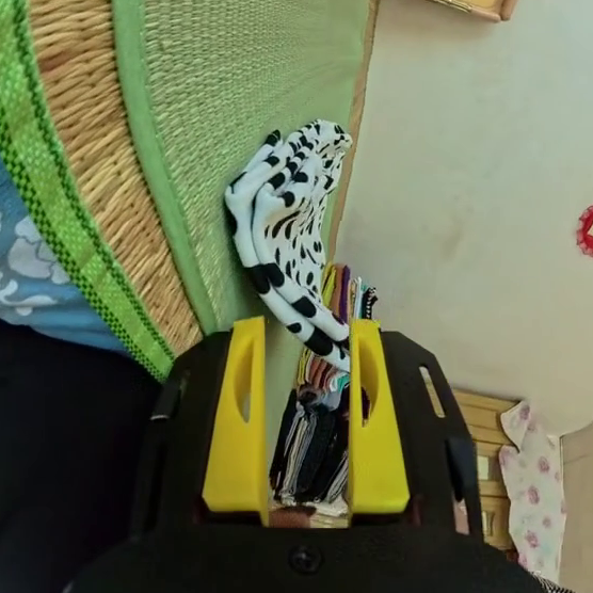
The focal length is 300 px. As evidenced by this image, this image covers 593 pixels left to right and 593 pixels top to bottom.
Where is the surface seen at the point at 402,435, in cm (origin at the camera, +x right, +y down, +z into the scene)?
(2.8, 3.7, 7.2)

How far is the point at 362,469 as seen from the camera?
0.064m

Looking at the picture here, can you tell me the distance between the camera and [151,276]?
0.108 metres

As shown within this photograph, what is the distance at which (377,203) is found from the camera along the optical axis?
109.3 centimetres

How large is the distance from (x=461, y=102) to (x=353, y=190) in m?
0.489

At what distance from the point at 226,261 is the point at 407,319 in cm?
148.0

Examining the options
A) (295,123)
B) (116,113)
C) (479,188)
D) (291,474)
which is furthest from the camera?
(291,474)

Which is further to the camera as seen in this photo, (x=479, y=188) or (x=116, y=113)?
(x=479, y=188)

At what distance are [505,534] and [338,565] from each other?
2132 millimetres

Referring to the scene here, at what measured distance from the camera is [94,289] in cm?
8.0

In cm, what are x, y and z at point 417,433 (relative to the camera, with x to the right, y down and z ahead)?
(3.3, 3.6, 7.2)

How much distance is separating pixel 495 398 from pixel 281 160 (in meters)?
2.258

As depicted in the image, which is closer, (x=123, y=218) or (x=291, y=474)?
(x=123, y=218)

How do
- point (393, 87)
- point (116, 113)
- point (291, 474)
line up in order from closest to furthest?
1. point (116, 113)
2. point (393, 87)
3. point (291, 474)

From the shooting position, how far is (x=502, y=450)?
1.484 m

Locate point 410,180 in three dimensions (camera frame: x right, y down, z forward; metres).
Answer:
(0.393, -0.414, 0.984)

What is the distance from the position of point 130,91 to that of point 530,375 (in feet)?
7.114

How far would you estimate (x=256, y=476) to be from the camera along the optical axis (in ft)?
0.210

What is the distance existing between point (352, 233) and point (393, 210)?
0.201 metres

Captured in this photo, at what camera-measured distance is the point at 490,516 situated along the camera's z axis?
4.108 feet

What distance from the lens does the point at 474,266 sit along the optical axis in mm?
1149

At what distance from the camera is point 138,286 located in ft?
0.329
